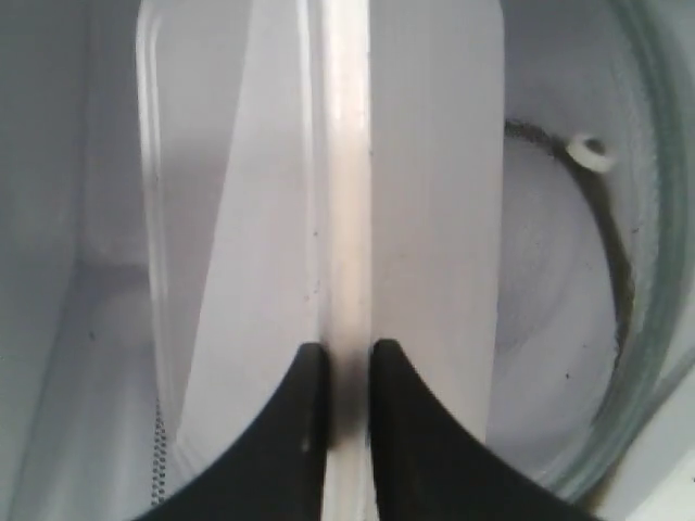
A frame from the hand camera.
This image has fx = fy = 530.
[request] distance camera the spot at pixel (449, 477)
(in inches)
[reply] 2.7 in
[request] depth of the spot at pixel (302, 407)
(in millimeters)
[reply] 87 mm
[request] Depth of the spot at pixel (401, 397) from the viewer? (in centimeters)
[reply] 9.0 cm
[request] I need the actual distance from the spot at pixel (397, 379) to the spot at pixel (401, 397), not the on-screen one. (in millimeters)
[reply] 6 mm
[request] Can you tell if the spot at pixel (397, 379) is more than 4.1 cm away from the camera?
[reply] yes
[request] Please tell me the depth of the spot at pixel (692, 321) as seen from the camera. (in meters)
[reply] 0.140 m
